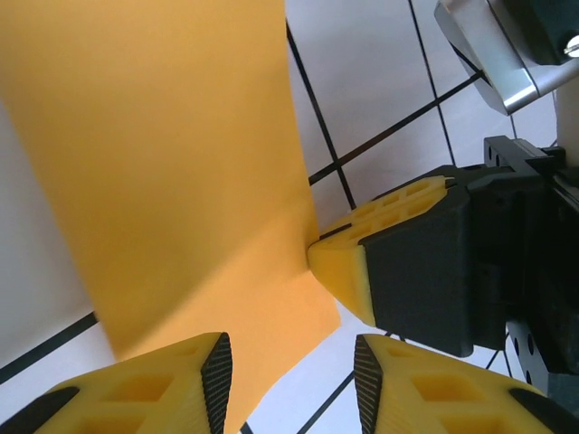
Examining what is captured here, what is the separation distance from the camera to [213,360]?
7.6 cm

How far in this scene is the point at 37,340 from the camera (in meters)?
0.105

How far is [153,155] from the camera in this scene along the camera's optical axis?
0.393 feet

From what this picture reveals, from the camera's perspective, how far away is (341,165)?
17.9 centimetres

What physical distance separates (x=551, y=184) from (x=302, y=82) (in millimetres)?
106

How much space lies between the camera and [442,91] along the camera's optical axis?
0.232 m

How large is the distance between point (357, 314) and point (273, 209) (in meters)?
0.054

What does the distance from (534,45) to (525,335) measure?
89mm

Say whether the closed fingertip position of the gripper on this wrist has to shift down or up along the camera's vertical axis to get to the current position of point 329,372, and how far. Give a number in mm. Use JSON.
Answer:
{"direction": "down", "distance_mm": 42}

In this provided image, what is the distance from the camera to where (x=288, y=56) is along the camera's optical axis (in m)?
0.158

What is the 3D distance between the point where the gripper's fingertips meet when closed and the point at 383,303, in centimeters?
4.9

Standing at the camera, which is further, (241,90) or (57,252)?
(241,90)

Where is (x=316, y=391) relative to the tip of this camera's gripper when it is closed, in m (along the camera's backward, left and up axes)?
(-0.077, -0.012, -0.048)

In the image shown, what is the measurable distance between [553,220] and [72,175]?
0.143 m

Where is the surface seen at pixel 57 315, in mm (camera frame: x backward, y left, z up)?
(-108, 70, -29)

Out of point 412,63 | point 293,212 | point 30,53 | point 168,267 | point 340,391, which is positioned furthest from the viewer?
point 412,63

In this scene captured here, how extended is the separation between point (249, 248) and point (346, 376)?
91 millimetres

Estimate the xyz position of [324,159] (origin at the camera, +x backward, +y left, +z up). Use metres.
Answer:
(-0.171, -0.017, 0.029)

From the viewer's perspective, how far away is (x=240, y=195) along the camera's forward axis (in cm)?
14.1

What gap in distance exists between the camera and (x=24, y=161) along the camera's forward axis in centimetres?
10.3

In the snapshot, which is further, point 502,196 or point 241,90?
point 241,90

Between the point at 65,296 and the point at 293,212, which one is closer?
the point at 65,296

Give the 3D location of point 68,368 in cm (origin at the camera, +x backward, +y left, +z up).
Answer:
(-11.0, 6.8, -4.6)

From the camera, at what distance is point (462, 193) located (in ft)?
0.382

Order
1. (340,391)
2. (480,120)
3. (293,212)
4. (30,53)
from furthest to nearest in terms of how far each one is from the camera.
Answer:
(480,120) > (340,391) > (293,212) > (30,53)

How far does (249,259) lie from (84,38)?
92 mm

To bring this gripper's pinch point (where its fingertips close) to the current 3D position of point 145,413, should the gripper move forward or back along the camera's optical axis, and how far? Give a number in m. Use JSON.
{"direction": "back", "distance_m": 0.037}
